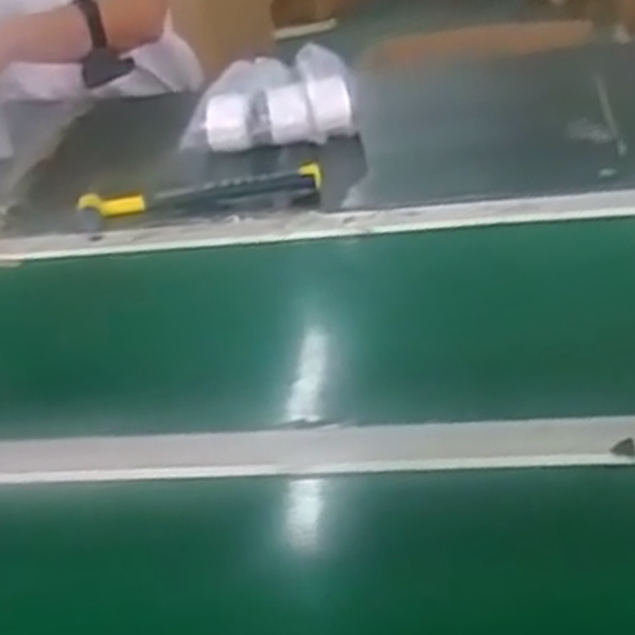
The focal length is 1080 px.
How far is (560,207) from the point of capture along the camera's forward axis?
1039mm

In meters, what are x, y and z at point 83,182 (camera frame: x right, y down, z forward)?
(-0.343, -0.197, 1.573)

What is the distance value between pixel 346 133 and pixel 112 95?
50.6cm

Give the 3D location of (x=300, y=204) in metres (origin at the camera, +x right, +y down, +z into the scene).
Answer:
(-0.018, -0.112, 1.084)

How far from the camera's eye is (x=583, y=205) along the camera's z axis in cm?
103.4

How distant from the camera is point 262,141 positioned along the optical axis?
1191mm

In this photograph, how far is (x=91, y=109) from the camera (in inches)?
60.69

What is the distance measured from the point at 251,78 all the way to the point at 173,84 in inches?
15.72

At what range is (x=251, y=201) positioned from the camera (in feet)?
3.556

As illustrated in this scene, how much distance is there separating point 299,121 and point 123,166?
498 mm

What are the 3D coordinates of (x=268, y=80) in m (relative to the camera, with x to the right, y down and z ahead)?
(-0.056, -0.264, 1.227)

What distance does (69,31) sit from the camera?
1.349 meters

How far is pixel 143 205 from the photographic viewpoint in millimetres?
1078

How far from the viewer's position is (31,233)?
1.078 meters

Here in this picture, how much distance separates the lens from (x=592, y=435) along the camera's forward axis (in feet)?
2.355
